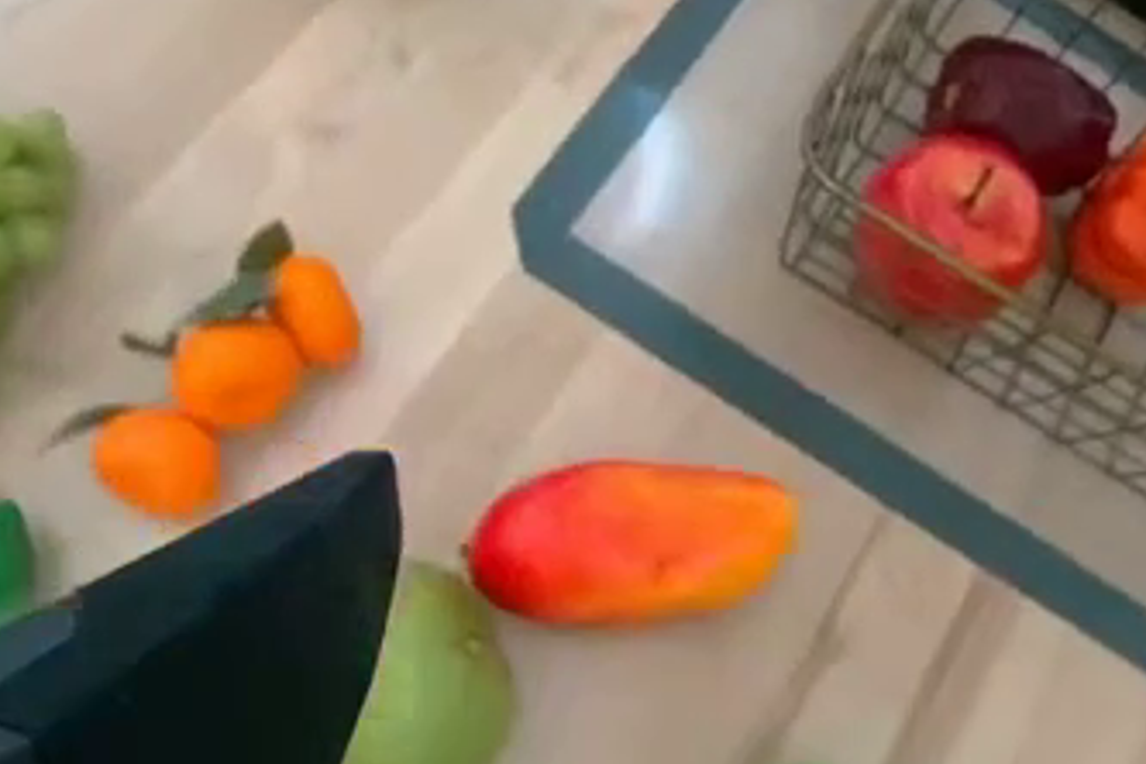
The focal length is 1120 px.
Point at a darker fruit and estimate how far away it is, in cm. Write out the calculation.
Position in the image: (1027, 108)
Opposite edges: (942, 68), (1106, 155)
Apparent size = √((1106 - 942)² + (155 - 68)²) = 186 px
True size ≈ 8.3 cm
Depth = focal length · true size / apparent size = 1120 · 8.3 / 186 = 50.0 cm
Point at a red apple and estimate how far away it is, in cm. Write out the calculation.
Position in the image: (958, 221)
Opposite edges: (877, 302), (1016, 164)
Apparent size = √((1016 - 877)² + (302 - 164)²) = 196 px
True size ≈ 8.1 cm
Depth = focal length · true size / apparent size = 1120 · 8.1 / 196 = 46.3 cm
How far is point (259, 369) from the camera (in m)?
0.39
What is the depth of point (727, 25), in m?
0.55
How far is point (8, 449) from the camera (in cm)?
40.9
